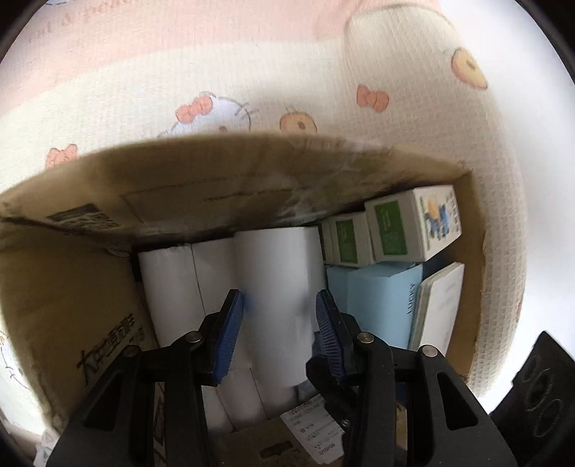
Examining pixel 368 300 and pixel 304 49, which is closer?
pixel 368 300

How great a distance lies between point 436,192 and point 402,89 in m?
0.162

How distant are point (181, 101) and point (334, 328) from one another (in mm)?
279

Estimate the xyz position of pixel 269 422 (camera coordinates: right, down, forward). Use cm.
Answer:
(-1.6, 19.5, 17.5)

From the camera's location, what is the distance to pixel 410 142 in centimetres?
21.4

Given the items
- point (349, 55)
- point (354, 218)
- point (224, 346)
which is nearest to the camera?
point (224, 346)

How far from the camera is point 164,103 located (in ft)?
0.654

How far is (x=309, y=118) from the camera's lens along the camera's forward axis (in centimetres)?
27.4

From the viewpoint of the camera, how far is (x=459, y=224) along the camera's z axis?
0.158 meters

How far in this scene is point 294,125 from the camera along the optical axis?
26.6 cm

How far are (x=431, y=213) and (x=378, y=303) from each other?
7.5 centimetres

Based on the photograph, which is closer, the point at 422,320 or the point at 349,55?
the point at 422,320

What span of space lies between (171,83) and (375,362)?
1.072 ft

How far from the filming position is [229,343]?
3.48 inches

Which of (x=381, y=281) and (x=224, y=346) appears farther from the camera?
(x=381, y=281)

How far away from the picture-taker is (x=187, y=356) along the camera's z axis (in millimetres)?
66

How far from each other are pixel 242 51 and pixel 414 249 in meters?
0.337

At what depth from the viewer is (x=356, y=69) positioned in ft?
0.782

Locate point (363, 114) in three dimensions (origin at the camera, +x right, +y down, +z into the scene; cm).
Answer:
(10.9, -17.3, 25.8)

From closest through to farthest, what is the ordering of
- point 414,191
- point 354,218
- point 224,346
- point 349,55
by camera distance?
point 224,346 < point 414,191 < point 354,218 < point 349,55

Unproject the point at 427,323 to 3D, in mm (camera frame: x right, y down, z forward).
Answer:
(116, 68, 144)

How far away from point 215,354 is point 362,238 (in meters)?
0.144

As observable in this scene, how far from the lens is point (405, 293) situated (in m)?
0.142
